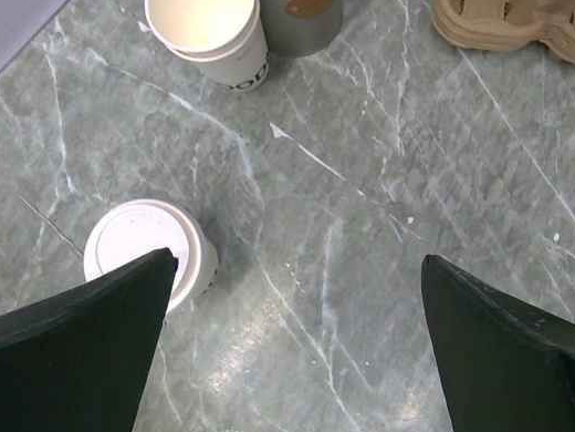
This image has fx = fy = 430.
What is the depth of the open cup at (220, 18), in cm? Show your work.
Real size ≈ 8.5 cm
Edge pixels: (153, 31), (259, 11)
Apparent size = √((259 − 153)² + (31 − 11)²) = 108 px
Depth = focal length × real size / apparent size = 430 × 8.5 / 108 = 33.8 cm
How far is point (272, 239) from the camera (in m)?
0.430
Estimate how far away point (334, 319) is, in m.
0.415
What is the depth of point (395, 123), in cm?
44.7
